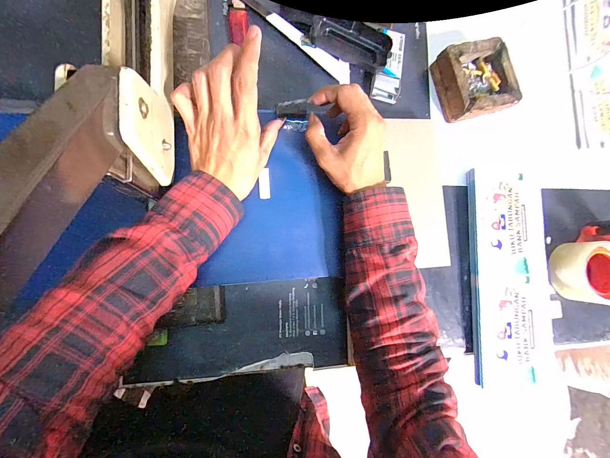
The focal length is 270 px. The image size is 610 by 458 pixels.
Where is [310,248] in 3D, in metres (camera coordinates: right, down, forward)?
(0.007, 0.024, 0.336)

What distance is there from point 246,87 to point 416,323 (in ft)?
0.94

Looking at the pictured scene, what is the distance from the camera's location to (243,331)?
0.34 m

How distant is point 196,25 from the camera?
337 mm

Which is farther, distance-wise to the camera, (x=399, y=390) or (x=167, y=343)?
(x=167, y=343)

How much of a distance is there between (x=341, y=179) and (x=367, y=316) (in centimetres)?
15.5

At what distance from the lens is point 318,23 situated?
0.37m

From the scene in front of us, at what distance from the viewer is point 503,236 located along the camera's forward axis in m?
0.39

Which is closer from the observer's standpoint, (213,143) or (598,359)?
(213,143)

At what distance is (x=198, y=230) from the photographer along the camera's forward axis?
249 millimetres

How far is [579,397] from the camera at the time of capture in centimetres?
135.5

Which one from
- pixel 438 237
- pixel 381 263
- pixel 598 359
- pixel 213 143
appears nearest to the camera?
pixel 213 143

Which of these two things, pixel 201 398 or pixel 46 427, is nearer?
pixel 46 427

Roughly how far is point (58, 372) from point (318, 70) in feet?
1.36

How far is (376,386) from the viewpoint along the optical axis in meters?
0.29

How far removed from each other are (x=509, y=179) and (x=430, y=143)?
0.470ft

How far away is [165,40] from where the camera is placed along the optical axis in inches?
10.60

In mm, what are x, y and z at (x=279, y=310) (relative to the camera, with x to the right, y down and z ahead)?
(-32, 104, 349)

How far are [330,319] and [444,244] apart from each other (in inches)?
7.21

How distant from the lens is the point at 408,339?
0.942 ft

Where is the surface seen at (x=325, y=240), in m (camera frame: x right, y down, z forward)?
(0.025, 0.014, 0.339)

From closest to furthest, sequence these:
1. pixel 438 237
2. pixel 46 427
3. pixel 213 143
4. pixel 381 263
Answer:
pixel 46 427 → pixel 213 143 → pixel 381 263 → pixel 438 237

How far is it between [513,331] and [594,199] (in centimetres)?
26.3
